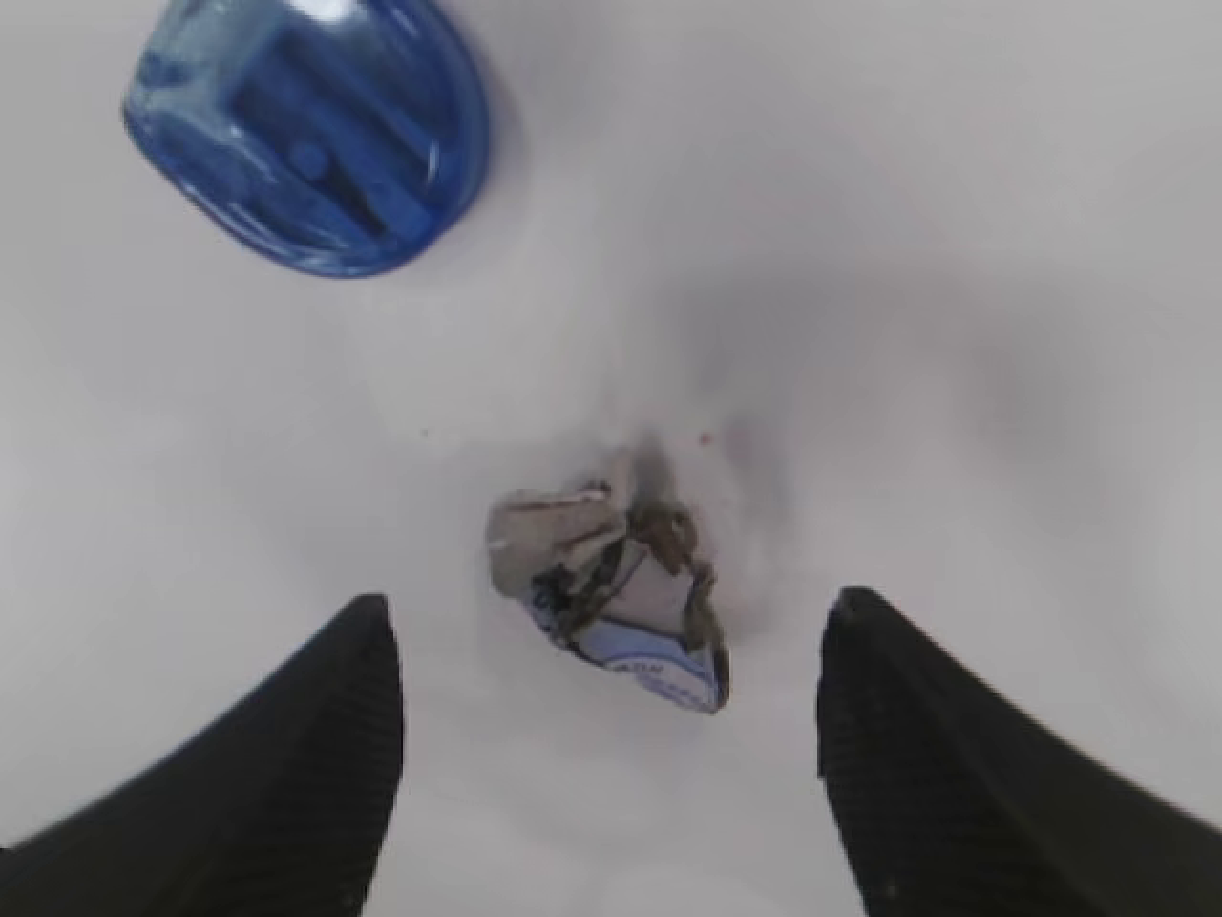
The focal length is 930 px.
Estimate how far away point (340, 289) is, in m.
0.14
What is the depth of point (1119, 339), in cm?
13.1
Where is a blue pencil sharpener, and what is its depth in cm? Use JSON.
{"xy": [319, 125], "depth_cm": 11.2}
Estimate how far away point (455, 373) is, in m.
0.14
